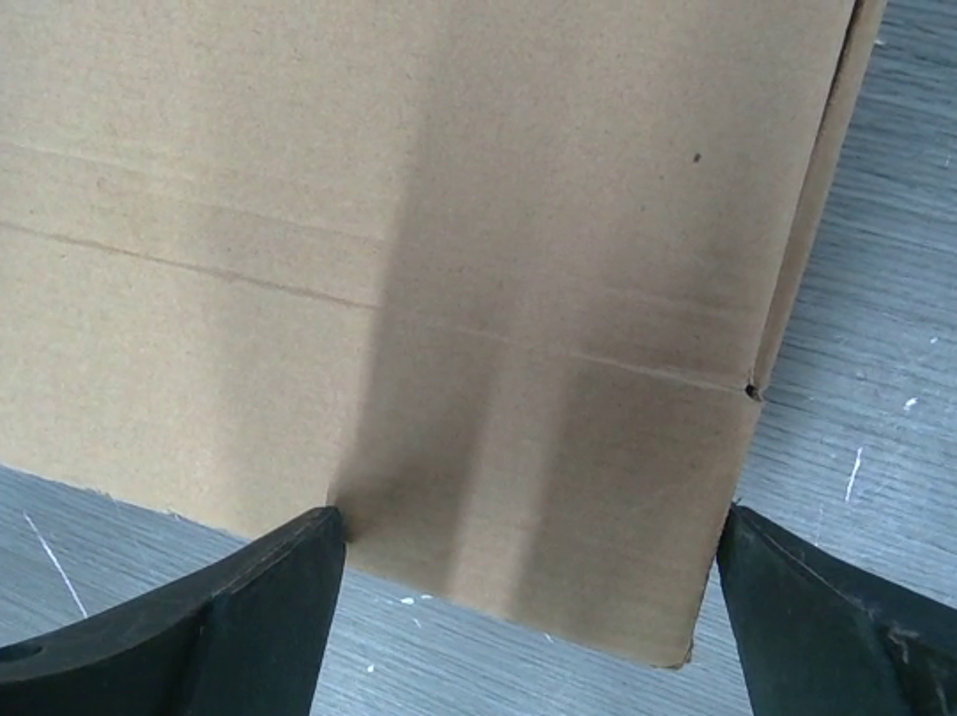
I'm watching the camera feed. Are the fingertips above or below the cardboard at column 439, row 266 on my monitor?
below

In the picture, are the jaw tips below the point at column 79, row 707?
no

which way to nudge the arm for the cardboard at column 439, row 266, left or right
left

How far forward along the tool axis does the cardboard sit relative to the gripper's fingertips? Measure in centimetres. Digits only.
2.7

